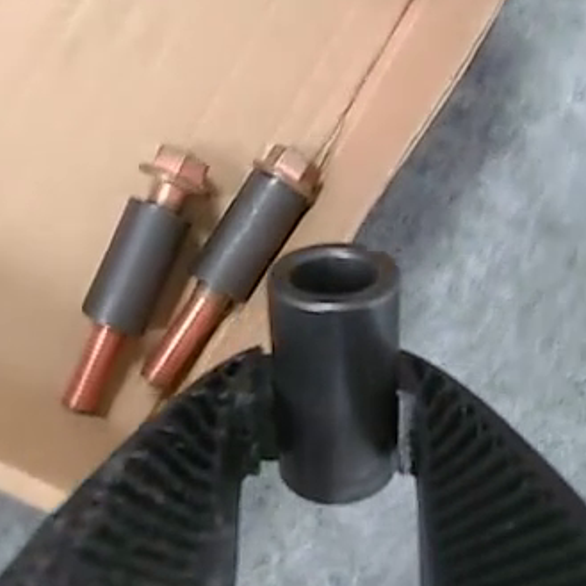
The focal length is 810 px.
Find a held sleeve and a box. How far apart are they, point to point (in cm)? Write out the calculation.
Held sleeve: at (335, 369), depth ≈ 11.9 cm
Box: at (414, 48), depth ≈ 22.2 cm
Difference in the image plane ≈ 7.7 cm
Depth difference = 22.2 - 11.9 = 10.3 cm
Total distance = √(difference in the image plane² + depth difference²) = √(7.7² + 10.3²) = 12.9 cm
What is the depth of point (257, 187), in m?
0.216
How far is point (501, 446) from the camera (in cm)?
11.1
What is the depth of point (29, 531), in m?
0.220
